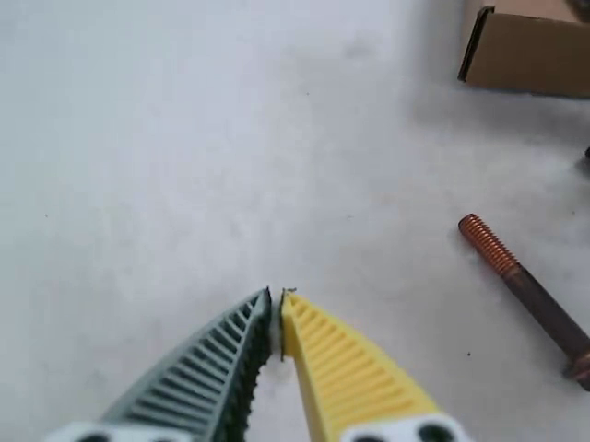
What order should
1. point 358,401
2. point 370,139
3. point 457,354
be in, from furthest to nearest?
1. point 370,139
2. point 457,354
3. point 358,401

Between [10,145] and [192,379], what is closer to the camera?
[192,379]

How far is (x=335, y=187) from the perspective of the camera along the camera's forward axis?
0.192 metres

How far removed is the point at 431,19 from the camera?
0.756 ft

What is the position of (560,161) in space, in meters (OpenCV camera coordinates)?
(0.117, -0.027, 0.185)

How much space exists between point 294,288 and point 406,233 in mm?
53

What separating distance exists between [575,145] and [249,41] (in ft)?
0.575

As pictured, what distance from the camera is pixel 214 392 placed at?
0.290 feet

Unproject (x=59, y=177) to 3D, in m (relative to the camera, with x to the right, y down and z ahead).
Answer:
(-0.121, -0.023, 0.214)

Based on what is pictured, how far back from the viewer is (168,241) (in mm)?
190

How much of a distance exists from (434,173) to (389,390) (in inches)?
4.87

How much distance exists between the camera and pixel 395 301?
16.7cm

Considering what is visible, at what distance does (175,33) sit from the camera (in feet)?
0.817

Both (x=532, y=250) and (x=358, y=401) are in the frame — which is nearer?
(x=358, y=401)

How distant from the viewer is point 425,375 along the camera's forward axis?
0.155 m

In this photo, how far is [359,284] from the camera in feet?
0.562

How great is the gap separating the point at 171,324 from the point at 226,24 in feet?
0.579

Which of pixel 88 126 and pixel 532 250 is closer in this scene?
pixel 532 250

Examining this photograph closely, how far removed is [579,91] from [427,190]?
89mm

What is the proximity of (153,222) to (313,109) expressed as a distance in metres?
0.097

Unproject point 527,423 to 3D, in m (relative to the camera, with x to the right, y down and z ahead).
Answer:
(0.081, 0.070, 0.145)

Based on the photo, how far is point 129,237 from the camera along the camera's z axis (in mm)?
193

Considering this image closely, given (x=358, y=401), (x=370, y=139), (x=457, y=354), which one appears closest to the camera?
(x=358, y=401)
